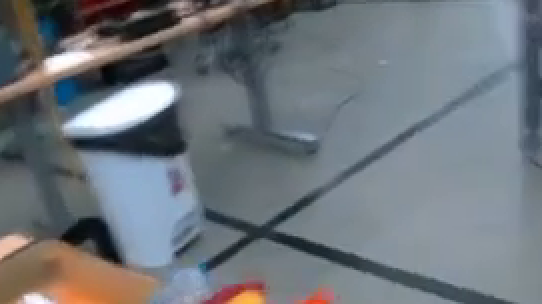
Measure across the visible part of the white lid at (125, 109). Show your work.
True span ≈ 44.9 cm
Endpoints: (67, 135), (177, 87)
Apparent span = sqrt((177 - 67)^2 + (135 - 87)^2) = 120 px
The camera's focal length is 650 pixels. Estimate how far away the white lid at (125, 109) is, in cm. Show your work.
Depth = focal length * true span / apparent span = 650 * 44.9 / 120 = 243.2 cm
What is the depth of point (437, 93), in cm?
355.4
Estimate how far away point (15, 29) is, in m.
2.288
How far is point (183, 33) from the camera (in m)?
2.618
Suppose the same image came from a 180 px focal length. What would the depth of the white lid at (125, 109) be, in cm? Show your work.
Depth = focal length * true span / apparent span = 180 * 44.9 / 120 = 67.3 cm
